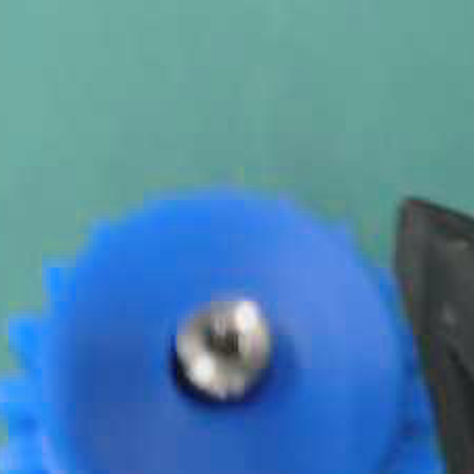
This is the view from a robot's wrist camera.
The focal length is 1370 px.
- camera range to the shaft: 0.180 m
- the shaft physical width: 0.012 m
